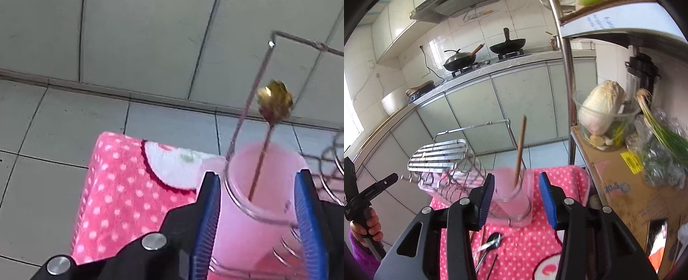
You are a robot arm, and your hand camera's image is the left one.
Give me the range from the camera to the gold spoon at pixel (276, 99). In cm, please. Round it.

21 cm

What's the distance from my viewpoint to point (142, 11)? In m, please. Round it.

0.91 m

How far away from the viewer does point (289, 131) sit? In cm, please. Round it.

123 cm

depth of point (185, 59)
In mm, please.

1032 mm

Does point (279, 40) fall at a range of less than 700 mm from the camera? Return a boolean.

false

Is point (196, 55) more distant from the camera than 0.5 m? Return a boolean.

true

